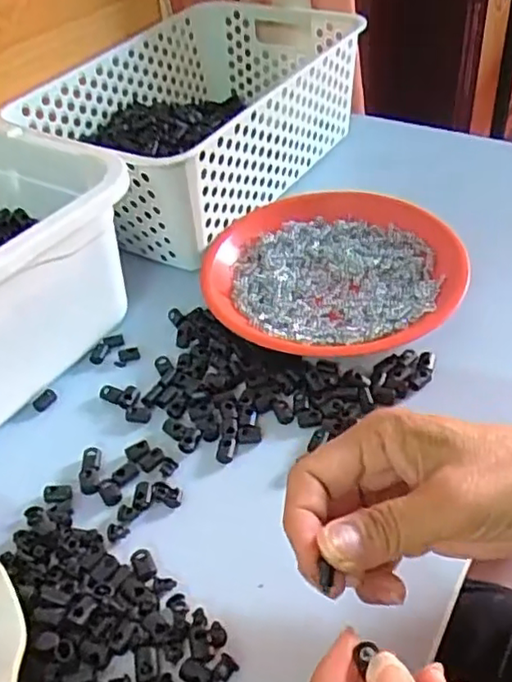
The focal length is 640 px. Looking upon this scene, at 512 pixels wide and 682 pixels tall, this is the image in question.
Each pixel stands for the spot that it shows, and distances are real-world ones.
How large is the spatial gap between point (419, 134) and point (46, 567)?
532 millimetres

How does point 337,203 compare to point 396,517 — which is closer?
point 396,517

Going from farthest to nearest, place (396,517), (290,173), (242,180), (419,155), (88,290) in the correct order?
(419,155)
(290,173)
(242,180)
(88,290)
(396,517)

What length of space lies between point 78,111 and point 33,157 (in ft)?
0.44

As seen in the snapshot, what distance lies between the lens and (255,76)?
692mm

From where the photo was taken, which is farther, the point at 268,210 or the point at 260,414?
the point at 268,210

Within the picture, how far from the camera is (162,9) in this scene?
2.117ft

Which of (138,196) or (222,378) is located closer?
(222,378)

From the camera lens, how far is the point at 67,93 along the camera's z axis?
0.57 m

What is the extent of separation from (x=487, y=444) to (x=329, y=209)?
12.95 inches

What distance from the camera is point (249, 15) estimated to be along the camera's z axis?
0.66m

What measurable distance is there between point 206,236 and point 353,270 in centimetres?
12.0

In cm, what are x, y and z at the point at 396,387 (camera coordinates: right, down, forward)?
(9.1, 3.0, 41.5)

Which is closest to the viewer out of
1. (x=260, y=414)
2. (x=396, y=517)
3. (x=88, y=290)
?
(x=396, y=517)

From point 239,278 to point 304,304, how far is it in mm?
58

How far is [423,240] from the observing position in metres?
0.51

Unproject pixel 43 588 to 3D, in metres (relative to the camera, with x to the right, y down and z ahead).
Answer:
(-0.107, 0.124, 0.328)

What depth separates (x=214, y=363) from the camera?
1.473 ft

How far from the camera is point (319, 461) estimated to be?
28.2 centimetres

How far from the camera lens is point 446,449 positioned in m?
0.27

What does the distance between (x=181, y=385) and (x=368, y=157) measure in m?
0.36

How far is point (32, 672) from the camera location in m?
0.31

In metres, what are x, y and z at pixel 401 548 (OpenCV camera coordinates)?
(0.058, 0.083, 0.258)
